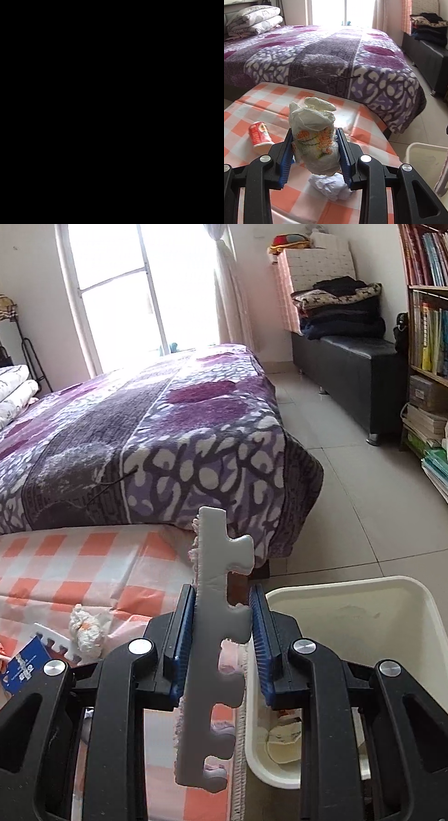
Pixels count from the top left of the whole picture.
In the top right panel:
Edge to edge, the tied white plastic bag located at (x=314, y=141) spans 1.2in.
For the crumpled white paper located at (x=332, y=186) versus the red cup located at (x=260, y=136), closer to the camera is the crumpled white paper.
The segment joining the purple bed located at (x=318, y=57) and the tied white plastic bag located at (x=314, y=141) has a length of 21.4in.
